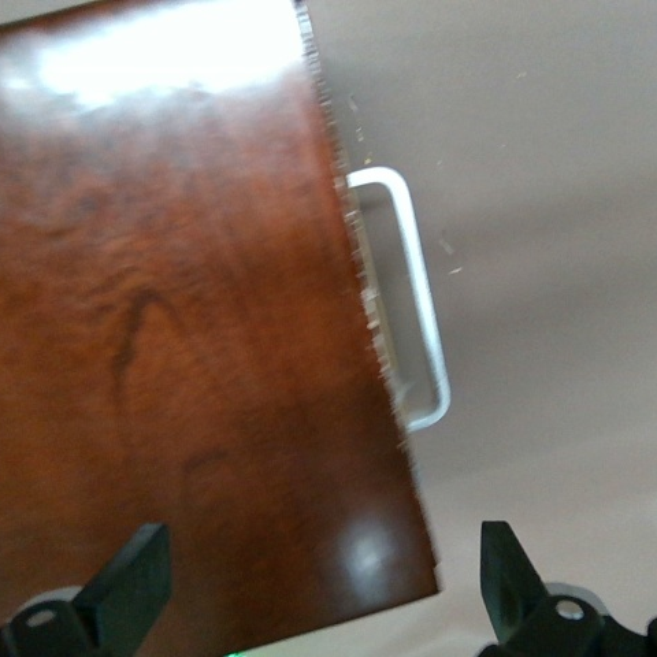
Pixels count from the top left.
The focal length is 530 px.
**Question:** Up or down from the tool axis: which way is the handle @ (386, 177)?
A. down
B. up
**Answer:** B

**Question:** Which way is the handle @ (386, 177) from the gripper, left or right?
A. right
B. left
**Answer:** A

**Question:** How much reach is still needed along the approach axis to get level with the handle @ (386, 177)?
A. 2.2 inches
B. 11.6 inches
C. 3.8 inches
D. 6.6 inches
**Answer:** B

